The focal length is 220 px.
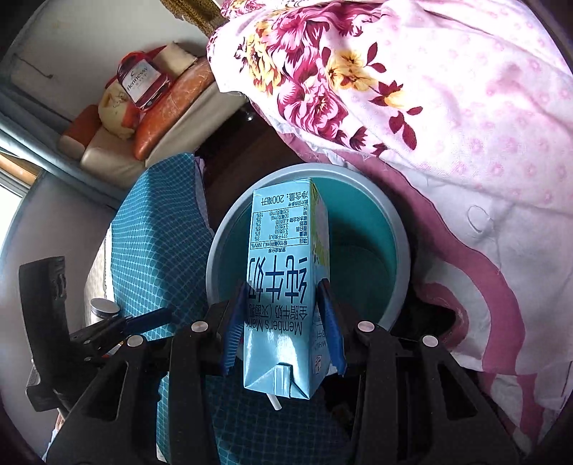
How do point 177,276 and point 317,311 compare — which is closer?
point 317,311

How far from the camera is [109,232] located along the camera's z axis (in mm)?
439

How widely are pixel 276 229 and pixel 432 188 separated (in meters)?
0.12

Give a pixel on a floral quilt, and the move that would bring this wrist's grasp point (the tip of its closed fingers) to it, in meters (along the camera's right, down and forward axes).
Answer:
[412,107], offset (0.072, -0.106, -0.034)

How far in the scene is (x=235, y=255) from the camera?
30.0 cm

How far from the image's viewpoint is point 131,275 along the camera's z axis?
296 millimetres

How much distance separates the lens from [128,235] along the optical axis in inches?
13.58

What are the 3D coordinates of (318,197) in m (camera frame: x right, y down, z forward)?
(0.022, -0.020, 0.134)

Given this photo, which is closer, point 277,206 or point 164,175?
point 277,206

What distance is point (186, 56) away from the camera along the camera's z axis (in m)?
0.95

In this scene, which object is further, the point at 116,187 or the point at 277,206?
the point at 116,187

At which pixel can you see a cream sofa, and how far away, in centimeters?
[118,154], 86.8 centimeters

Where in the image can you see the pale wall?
(90, 43)

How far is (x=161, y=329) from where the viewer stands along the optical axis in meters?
0.21

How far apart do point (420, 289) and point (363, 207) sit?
205 mm

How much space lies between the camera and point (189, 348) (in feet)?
0.21

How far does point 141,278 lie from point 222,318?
0.26 m

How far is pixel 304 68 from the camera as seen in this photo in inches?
6.66

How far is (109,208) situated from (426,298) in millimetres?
1534

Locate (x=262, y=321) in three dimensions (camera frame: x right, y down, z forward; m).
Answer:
(-0.011, 0.047, 0.108)
